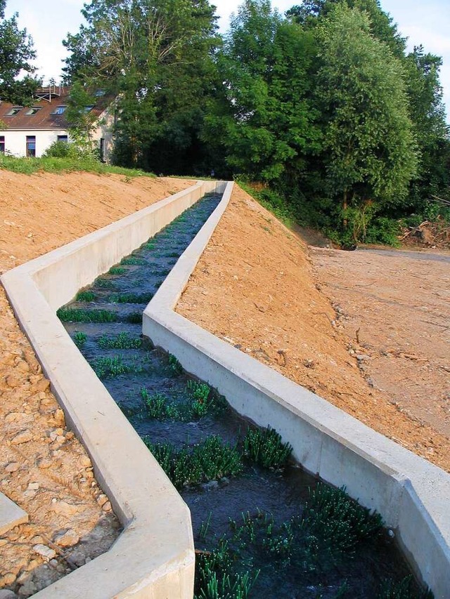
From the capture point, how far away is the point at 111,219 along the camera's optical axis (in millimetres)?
11125

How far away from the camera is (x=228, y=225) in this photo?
13.3m

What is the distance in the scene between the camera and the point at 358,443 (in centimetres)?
311

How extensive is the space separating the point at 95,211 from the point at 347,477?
368 inches

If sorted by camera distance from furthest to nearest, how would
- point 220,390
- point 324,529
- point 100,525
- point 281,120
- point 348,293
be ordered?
1. point 281,120
2. point 348,293
3. point 220,390
4. point 324,529
5. point 100,525

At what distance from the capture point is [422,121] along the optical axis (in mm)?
31344

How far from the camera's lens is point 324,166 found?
29453mm

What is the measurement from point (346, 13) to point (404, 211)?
11265 mm

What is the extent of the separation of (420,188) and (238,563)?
31808 millimetres

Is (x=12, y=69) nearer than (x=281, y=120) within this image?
No

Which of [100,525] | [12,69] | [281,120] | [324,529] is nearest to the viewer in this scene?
[100,525]

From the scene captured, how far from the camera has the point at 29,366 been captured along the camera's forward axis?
3947 mm

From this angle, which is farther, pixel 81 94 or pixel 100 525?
pixel 81 94

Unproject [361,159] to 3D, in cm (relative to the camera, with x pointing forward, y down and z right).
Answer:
(2694, -706, 687)

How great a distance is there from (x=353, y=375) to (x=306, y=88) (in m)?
25.2

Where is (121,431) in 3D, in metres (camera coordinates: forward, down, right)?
(3.04, 0.75, -0.58)

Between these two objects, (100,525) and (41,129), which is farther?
(41,129)

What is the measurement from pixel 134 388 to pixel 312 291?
22.0 ft

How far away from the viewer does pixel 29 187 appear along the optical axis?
10.8 m

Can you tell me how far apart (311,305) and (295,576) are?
6.72 meters

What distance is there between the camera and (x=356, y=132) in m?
26.2

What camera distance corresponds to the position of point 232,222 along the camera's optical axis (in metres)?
14.1

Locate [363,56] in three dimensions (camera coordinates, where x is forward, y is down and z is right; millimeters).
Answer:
(25672, -11648, 6649)
